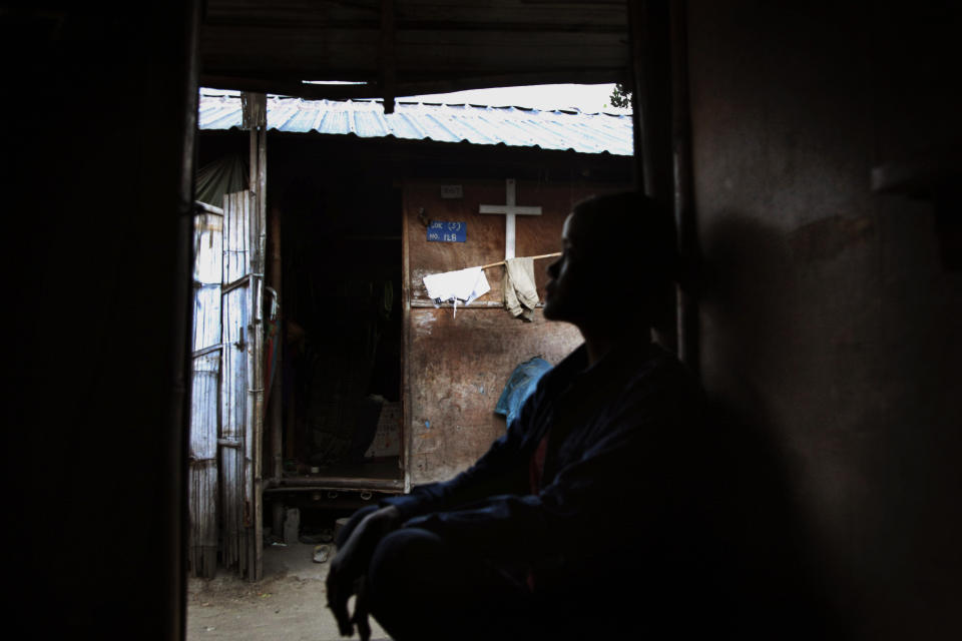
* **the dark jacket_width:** 0.44 meters
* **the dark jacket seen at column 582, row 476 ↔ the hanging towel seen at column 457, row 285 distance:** 2.79 meters
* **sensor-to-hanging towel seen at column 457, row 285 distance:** 4.44 meters
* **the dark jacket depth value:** 1.72 meters
